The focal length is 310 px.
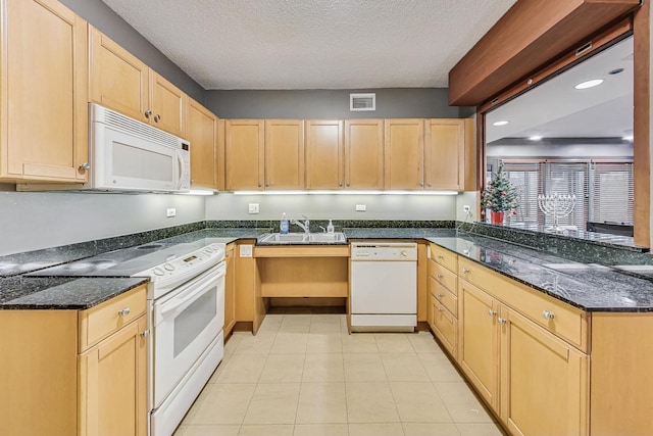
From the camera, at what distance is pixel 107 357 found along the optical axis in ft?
3.99

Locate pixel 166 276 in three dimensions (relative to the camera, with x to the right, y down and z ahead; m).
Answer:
(-0.82, 0.30, 1.59)

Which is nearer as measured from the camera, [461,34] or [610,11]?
[610,11]

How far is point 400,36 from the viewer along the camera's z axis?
93.0 inches

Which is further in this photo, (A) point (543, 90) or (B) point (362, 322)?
(B) point (362, 322)

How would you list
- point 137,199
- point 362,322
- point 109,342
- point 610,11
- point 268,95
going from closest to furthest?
point 109,342
point 610,11
point 137,199
point 362,322
point 268,95

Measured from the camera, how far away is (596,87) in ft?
6.40

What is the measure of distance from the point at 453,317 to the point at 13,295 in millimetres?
2472

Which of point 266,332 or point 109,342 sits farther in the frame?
point 266,332

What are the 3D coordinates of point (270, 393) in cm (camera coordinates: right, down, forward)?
(-37, 116, 204)

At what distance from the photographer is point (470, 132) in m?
3.25

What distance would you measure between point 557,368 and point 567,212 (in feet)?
4.91

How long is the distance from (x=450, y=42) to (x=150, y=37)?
2.37 m

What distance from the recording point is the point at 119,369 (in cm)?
129

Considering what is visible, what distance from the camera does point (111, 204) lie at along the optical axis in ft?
7.07

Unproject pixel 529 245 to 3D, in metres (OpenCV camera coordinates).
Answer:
(1.52, 0.21, 2.31)

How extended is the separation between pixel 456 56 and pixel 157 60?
8.48 ft

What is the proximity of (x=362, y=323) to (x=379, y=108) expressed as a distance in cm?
231

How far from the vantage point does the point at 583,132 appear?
269cm

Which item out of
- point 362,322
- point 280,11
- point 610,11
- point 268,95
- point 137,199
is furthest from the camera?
point 268,95

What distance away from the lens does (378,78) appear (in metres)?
3.18

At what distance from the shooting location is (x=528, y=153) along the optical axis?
3.58 metres

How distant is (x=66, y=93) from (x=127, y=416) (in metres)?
1.46
